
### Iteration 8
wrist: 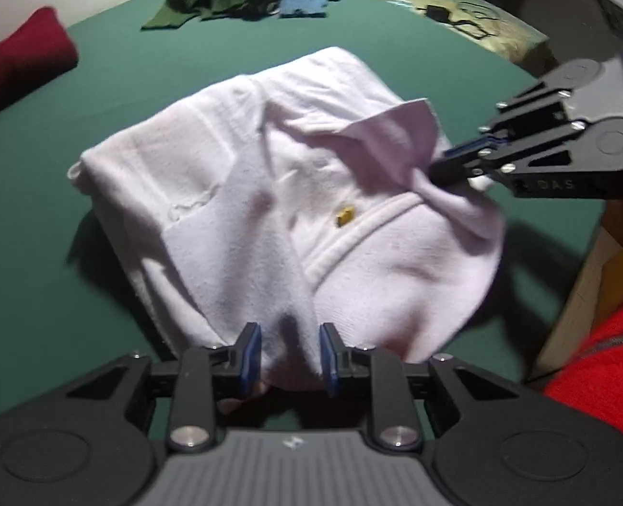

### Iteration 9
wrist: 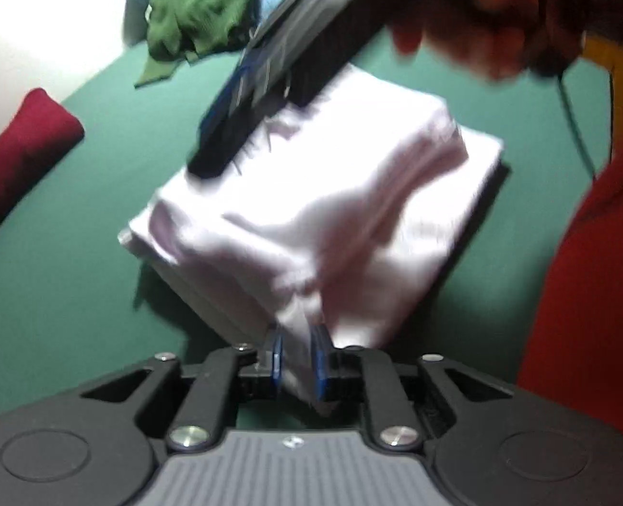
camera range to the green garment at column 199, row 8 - 424 mm
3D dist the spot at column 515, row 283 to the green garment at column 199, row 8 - 533 mm
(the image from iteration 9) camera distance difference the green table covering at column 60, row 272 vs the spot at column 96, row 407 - 223 mm
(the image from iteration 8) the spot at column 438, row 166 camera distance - 233 mm
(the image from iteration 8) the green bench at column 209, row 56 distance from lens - 353 mm
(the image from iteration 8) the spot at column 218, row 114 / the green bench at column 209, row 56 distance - 196 mm
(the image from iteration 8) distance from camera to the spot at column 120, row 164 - 192 mm
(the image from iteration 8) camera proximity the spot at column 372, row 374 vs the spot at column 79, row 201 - the spot at column 372, row 374
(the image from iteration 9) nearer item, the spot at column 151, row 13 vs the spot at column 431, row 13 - the spot at column 431, row 13
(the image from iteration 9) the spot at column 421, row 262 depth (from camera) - 220 mm
